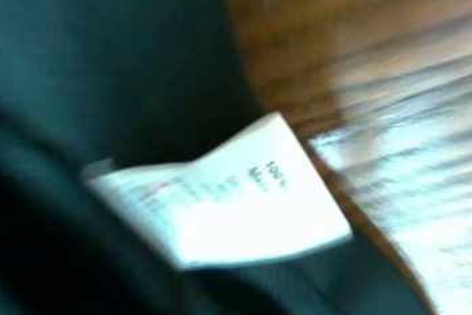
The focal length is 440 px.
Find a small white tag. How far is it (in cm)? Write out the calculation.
Pixel: (235, 208)
Edges: (136, 230), (318, 174)
Apparent size = sqrt((318 - 136)^2 + (230 - 174)^2) = 190 px
Actual size: about 3.8 cm
Distance from the camera = focal length * actual size / apparent size = 440 * 3.8 / 190 = 8.8 cm
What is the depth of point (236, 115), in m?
0.075
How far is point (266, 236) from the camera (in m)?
0.089
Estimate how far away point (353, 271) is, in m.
0.097
